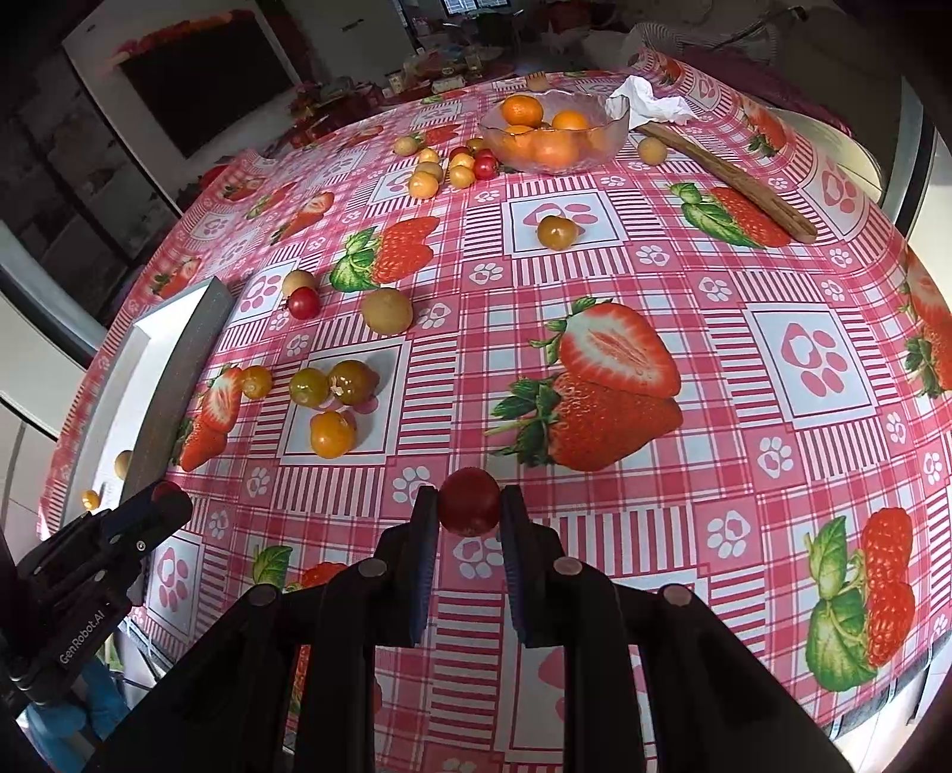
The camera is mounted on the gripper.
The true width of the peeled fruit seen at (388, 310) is 1 in.
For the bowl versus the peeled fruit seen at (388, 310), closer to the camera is the peeled fruit.
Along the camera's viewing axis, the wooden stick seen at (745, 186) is 7 in out.
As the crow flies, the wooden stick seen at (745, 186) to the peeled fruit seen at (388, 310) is 11 in.
